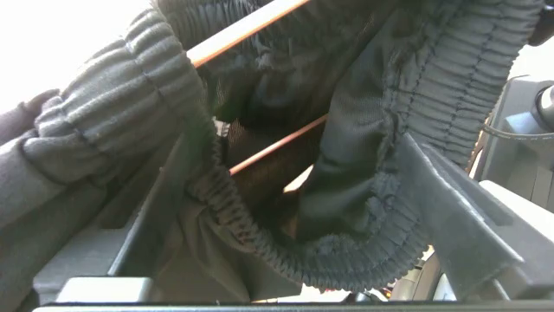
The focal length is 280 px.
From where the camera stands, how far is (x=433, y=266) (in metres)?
0.37

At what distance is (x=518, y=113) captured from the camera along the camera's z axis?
0.40 metres

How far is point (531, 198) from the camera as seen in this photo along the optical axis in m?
0.36

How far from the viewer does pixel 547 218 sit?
0.35 metres

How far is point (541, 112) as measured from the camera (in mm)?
387

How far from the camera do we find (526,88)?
415mm

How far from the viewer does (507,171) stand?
37.7 centimetres

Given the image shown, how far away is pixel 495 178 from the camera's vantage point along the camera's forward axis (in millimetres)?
374
